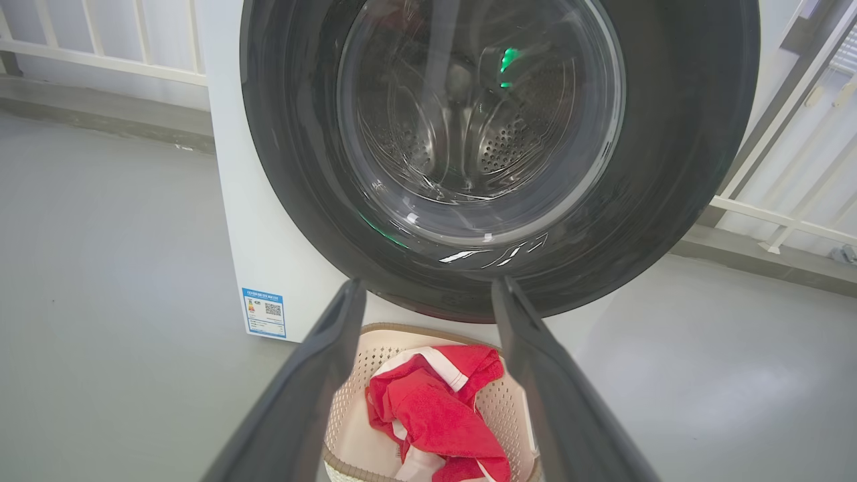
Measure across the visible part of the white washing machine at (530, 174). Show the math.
Real size: about 56.2 cm
Edges: (220, 174), (723, 174)
Apparent size = 723 - 220 = 503 px
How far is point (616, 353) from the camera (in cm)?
75.4
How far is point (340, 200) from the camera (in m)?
0.402
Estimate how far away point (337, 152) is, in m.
0.392
